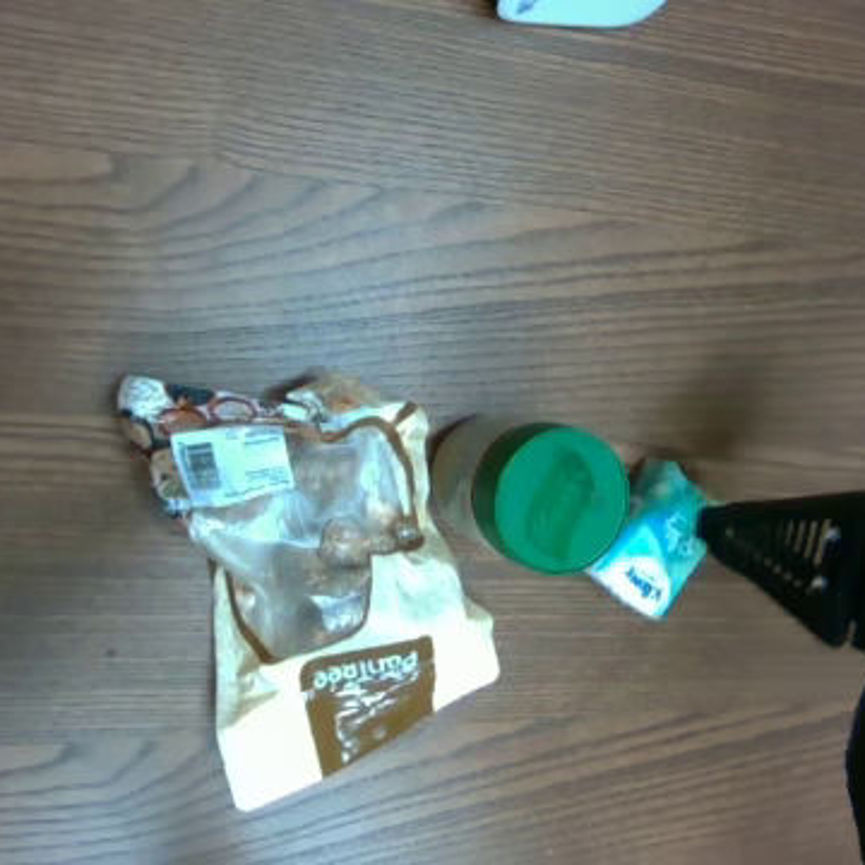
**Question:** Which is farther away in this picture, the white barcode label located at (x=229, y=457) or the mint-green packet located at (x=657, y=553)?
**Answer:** Probably the mint-green packet.

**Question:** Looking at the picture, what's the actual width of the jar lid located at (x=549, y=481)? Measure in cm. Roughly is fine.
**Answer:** 7 cm or so.

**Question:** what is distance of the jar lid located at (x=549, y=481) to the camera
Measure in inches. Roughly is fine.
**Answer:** I'd say 13 in.

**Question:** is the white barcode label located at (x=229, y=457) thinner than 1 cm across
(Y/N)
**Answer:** N.

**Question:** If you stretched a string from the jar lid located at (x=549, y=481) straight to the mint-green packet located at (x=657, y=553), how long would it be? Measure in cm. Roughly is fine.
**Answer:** Somewhere around 11 cm.

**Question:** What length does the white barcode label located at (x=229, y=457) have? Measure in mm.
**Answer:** I'd guess 48 mm.

